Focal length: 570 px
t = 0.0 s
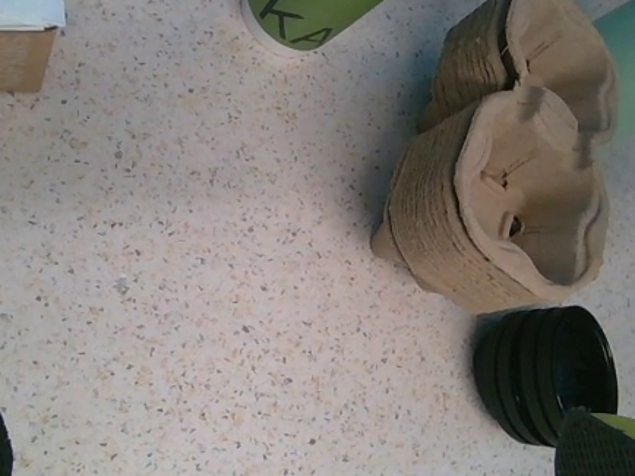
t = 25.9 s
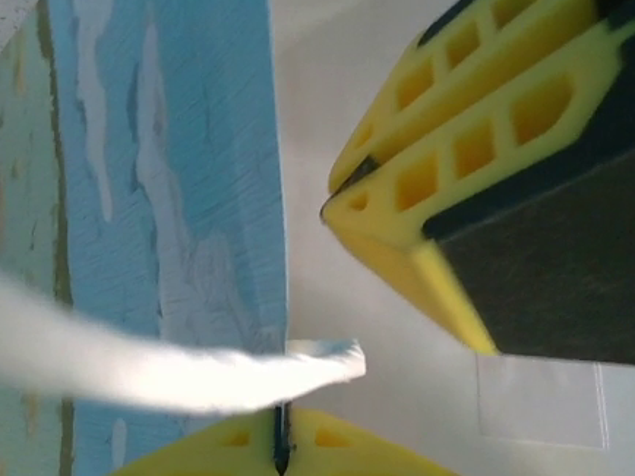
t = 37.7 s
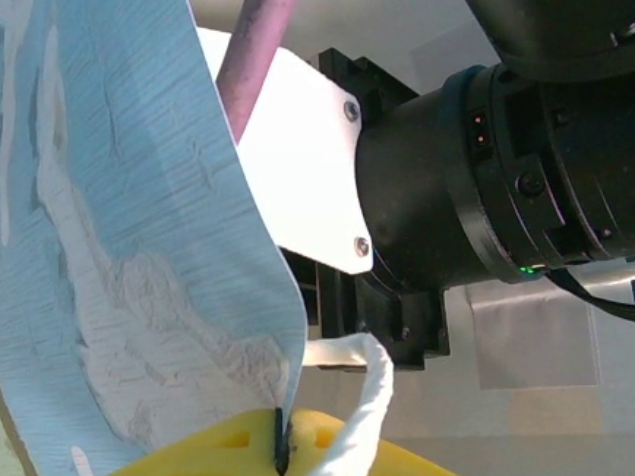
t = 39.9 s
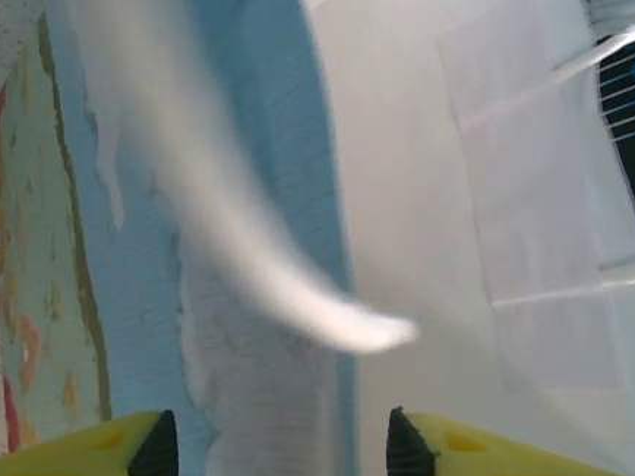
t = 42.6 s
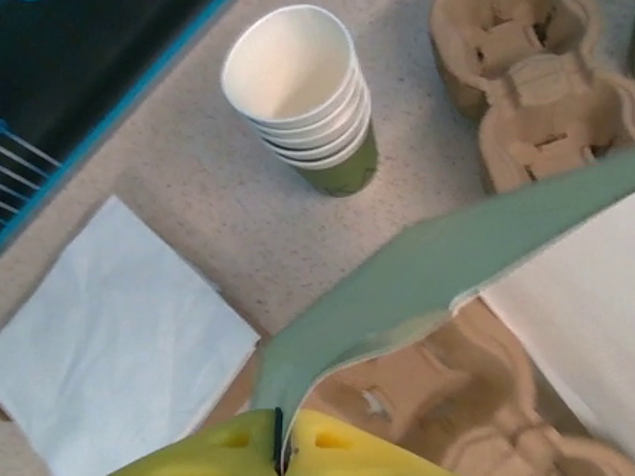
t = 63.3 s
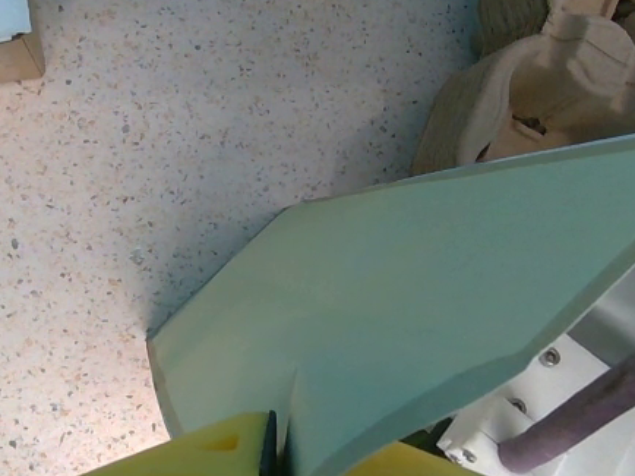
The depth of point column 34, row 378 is 29.2 centimetres.
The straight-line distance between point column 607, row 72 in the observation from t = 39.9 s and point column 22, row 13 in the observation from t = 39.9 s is 68.7 centimetres.
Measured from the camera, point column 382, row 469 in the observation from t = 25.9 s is 7.2 centimetres away.
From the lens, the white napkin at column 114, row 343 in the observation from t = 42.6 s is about 46.9 centimetres away.
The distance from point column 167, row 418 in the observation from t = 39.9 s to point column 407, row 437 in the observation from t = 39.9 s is 3.6 centimetres.
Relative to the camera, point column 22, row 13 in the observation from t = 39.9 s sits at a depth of 33.5 centimetres.
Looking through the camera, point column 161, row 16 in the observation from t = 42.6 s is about 61.5 centimetres away.
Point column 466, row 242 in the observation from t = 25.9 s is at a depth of 8.3 centimetres.
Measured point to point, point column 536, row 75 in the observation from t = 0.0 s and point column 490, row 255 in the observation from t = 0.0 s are 19.2 centimetres apart.
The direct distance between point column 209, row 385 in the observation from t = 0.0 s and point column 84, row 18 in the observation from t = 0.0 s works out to 21.4 centimetres.
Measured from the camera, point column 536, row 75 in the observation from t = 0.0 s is 41.8 centimetres away.
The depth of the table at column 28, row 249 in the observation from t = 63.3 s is 29.2 centimetres.
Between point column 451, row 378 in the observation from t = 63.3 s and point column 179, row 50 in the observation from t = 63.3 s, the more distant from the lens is point column 179, row 50 in the observation from t = 63.3 s.
